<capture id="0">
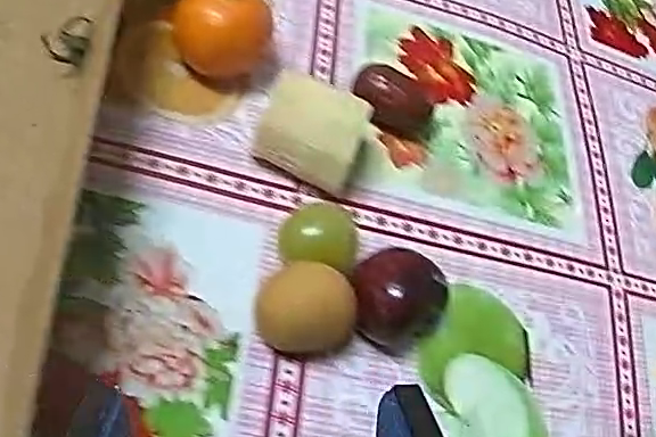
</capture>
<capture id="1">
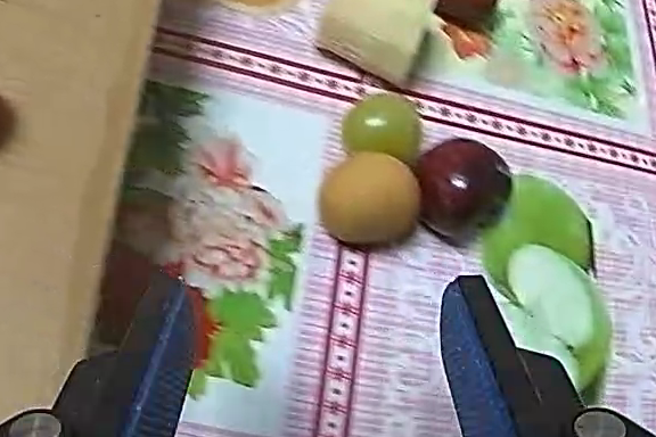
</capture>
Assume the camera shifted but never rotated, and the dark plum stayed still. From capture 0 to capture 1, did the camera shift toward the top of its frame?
no
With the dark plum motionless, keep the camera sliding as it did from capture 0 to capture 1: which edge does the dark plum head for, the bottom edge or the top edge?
the top edge
